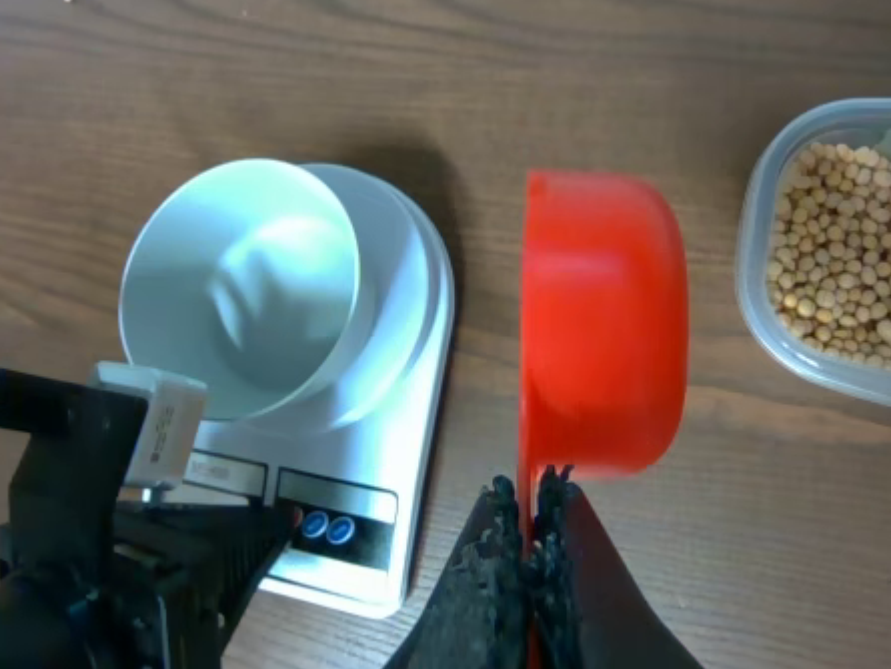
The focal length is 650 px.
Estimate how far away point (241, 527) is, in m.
0.281
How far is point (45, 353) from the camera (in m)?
0.401
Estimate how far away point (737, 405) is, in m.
0.312
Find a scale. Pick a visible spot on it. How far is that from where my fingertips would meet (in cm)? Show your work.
Where the fingertips would meet: pixel (511, 548), depth ~ 9.5 cm
Scale: pixel (329, 455), depth ~ 32.5 cm
Forward = object depth - fingertip depth = 32.5 - 9.5 = 23.0 cm
Right of the fingertips ~ -9.1 cm
Down from the fingertips ~ 3.9 cm
Total distance = sqrt(forward**2 + right**2 + down**2) = sqrt(23.0**2 + (-9.1)**2 + 3.9**2) = 25.0 cm
